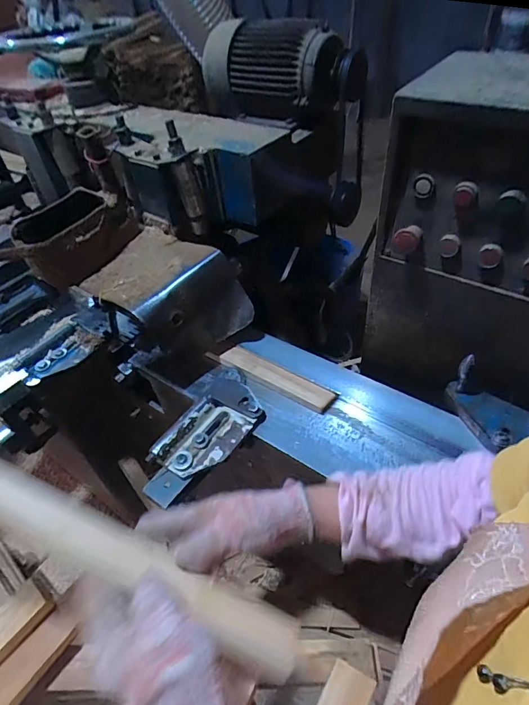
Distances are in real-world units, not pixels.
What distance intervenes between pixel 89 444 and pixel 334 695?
2.577 feet

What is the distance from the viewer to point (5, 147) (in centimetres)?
138.6

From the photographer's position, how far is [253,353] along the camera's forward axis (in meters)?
0.815

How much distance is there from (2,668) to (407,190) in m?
0.745

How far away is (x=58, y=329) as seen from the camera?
36.74 inches

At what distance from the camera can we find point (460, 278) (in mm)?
609

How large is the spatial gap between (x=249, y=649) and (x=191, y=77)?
2766 mm

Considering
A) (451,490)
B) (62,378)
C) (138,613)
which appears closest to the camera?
(138,613)

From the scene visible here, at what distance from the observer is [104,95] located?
3.403 feet

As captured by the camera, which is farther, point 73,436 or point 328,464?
point 73,436

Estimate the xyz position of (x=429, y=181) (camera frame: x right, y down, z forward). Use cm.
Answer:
(22.5, -23.4, 56.8)

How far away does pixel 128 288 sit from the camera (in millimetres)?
714

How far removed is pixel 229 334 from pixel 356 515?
0.446 m

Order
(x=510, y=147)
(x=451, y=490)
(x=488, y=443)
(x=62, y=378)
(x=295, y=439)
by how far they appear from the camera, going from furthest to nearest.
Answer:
1. (x=62, y=378)
2. (x=295, y=439)
3. (x=488, y=443)
4. (x=510, y=147)
5. (x=451, y=490)

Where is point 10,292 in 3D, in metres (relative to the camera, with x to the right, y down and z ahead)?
(-0.579, -0.138, 0.949)

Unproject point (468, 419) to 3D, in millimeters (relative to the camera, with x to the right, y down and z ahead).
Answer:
(322, 106, 657)

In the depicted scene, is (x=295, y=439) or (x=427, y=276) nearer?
(x=427, y=276)

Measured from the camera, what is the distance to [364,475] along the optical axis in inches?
18.32

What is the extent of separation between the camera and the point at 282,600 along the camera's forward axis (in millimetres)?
1132

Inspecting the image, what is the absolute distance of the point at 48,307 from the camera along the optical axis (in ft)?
3.331

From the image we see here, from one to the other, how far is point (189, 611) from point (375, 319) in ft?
1.854

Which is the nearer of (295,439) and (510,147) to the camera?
(510,147)

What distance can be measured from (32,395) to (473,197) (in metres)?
0.901
